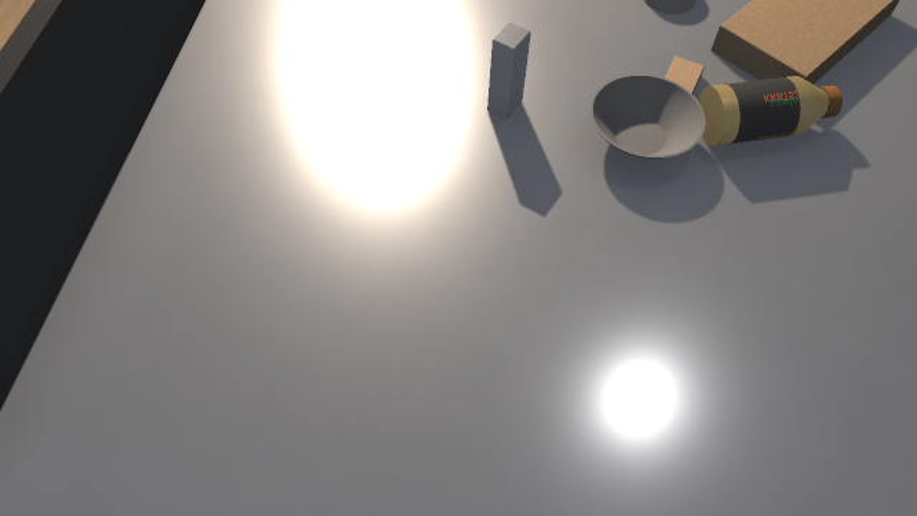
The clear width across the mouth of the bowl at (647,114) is 4.0 in.
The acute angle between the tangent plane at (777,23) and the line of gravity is 90 deg.
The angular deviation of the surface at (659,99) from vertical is 43 deg.
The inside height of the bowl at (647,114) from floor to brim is 1.2 in.
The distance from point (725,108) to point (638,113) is 3.4 in.
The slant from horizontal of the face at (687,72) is 0 deg.
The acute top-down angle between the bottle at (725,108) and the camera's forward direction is 78 deg.
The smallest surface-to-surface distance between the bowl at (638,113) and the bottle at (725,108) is 0.3 in.
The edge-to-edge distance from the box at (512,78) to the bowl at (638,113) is 2.7 in.
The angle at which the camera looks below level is 56 deg.
